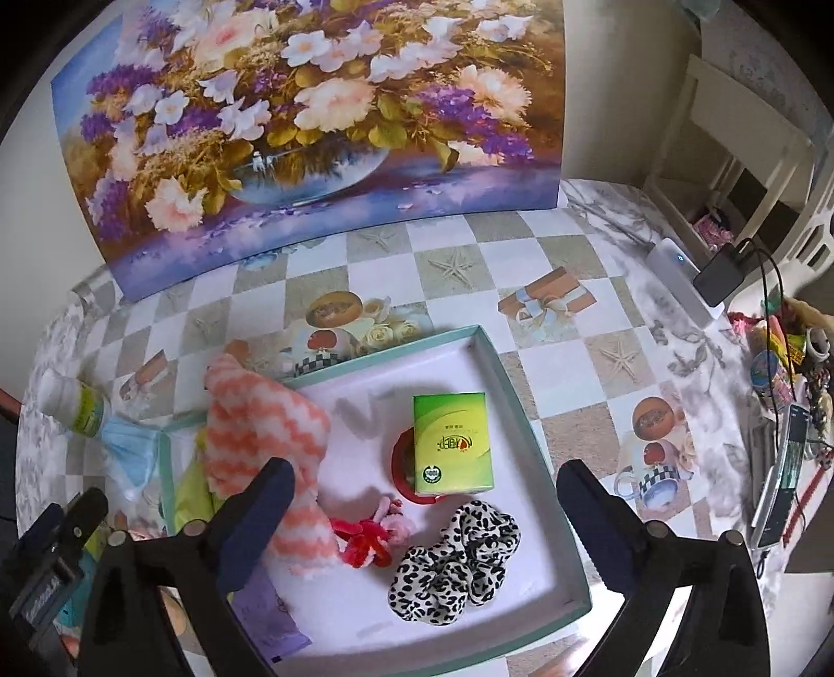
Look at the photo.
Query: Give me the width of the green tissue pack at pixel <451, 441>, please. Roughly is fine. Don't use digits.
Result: Five centimetres
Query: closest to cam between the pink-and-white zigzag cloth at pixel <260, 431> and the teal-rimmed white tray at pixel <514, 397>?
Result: The pink-and-white zigzag cloth
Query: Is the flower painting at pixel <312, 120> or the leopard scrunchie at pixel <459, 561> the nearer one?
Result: The leopard scrunchie
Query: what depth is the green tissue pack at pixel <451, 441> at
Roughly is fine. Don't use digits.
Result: Nineteen centimetres
